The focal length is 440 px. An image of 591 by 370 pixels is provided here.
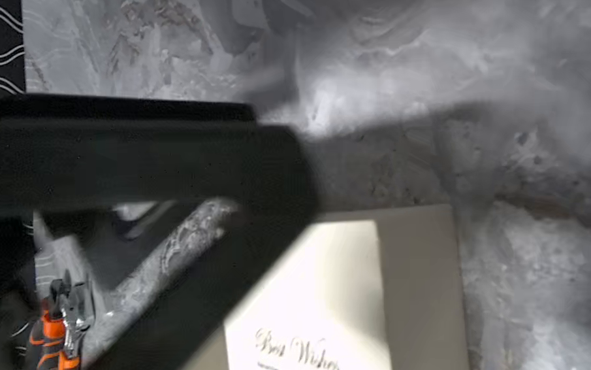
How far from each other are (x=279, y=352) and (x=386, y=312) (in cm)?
4.8

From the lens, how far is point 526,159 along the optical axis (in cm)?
10.7

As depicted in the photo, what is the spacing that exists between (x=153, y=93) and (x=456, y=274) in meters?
0.23

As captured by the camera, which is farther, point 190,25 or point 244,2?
point 190,25

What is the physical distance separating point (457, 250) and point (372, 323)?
0.04 m

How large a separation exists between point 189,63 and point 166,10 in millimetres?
39

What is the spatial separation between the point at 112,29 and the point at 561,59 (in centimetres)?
31.3

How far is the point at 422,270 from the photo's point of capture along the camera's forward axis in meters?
0.12

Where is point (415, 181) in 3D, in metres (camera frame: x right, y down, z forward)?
(0.039, -0.001, 0.137)

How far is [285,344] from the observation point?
0.457 feet

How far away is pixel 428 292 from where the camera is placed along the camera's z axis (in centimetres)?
11.7

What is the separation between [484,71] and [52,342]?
0.50 meters

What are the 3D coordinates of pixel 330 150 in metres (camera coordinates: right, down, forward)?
(0.014, -0.012, 0.166)

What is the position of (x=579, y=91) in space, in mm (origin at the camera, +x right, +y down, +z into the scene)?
(69, -21, 96)

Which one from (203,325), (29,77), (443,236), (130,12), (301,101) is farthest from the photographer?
(29,77)

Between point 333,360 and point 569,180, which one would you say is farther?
point 333,360

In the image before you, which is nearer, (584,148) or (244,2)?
(584,148)

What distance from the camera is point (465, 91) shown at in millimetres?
120

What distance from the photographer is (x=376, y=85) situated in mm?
147

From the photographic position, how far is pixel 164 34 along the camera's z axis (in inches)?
10.66

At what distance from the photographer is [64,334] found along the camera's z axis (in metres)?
0.47

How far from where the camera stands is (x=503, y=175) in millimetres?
112

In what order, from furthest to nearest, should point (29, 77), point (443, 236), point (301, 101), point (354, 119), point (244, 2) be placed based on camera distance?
point (29, 77), point (244, 2), point (301, 101), point (354, 119), point (443, 236)
